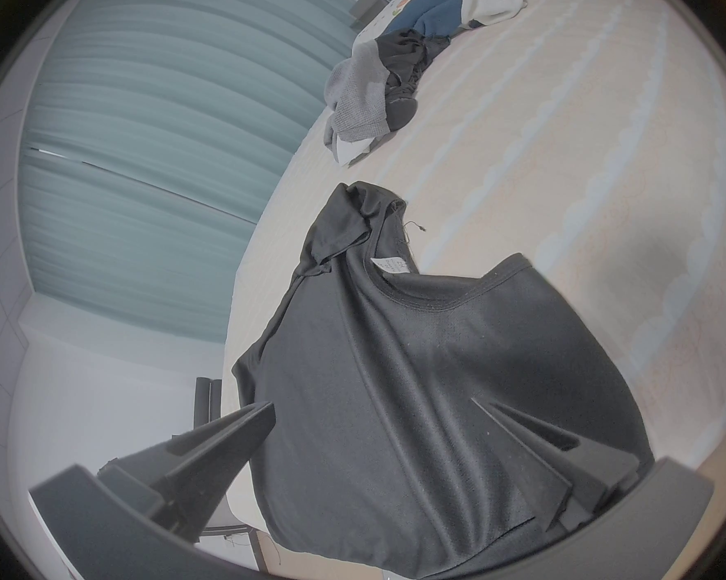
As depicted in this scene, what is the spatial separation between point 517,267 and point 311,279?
279mm

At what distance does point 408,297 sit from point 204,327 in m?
2.625

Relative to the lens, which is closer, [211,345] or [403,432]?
[403,432]

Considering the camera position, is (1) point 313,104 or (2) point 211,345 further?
(2) point 211,345

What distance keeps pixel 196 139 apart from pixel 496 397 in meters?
1.746

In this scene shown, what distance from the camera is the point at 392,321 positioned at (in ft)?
0.576

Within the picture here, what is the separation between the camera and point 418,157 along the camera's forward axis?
8.74 inches

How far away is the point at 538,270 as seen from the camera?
107mm

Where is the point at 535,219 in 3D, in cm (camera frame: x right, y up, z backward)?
(11.4, 4.8, -11.4)

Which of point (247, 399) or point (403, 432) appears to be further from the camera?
point (247, 399)

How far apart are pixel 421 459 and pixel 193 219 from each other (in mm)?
1861

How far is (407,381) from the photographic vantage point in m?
0.148

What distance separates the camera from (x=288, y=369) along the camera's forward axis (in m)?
0.309

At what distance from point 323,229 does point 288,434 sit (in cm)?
29.5

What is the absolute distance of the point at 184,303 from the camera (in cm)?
172.6

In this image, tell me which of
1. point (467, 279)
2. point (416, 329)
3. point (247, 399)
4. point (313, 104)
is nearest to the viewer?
point (467, 279)

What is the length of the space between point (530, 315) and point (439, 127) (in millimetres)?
235

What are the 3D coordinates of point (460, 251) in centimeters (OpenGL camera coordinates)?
(7.5, 3.0, -15.4)

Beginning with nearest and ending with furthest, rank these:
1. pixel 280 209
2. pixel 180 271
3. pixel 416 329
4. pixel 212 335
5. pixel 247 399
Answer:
pixel 416 329
pixel 247 399
pixel 280 209
pixel 180 271
pixel 212 335

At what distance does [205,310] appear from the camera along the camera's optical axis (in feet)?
6.163

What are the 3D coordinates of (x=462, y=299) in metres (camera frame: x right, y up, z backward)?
(0.065, -0.006, -0.131)

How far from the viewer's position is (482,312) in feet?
0.393

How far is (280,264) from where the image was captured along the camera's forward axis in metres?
0.504
